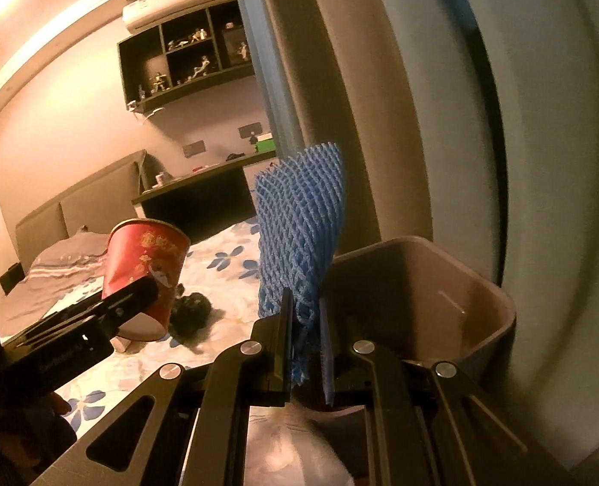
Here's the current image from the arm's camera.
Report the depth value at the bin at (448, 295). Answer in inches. 12.0
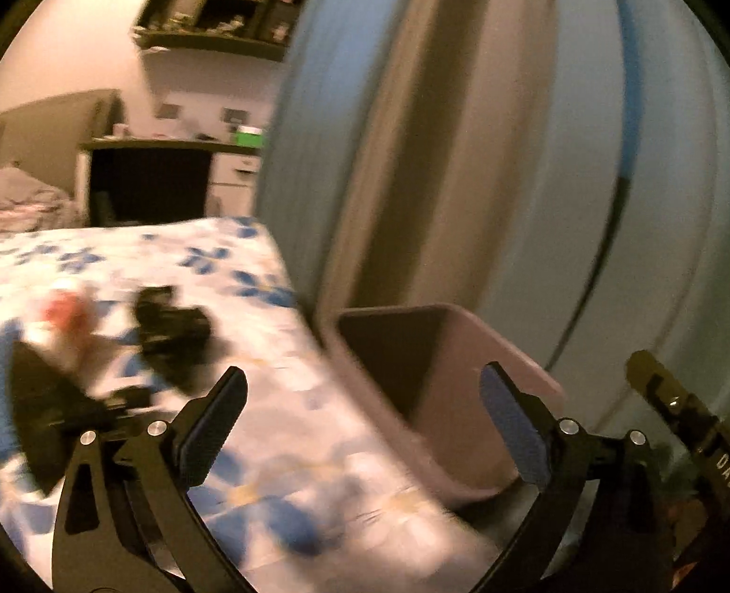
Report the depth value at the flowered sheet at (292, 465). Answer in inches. 7.0
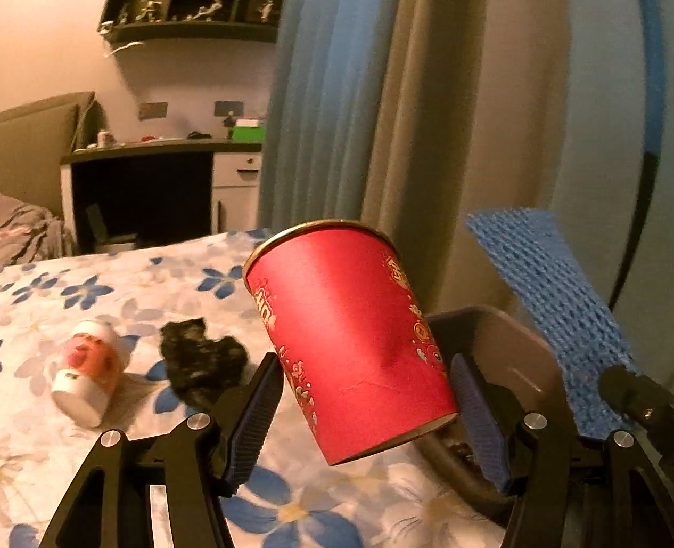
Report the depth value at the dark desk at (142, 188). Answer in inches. 51.8
